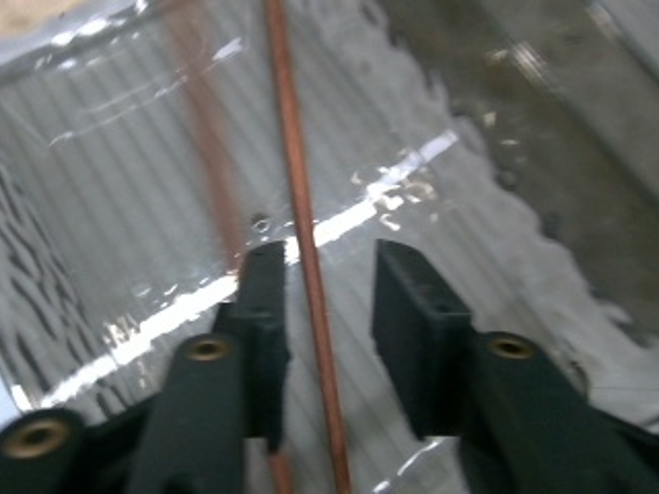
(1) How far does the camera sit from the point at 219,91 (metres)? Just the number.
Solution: 0.20
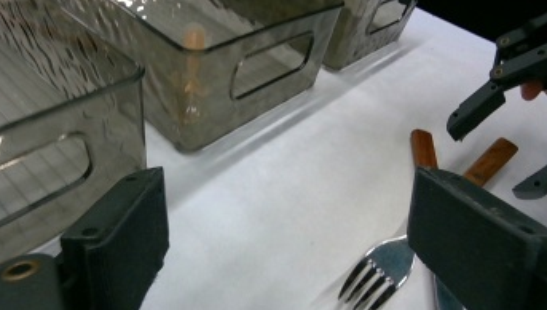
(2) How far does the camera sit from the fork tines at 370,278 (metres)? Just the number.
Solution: 0.19
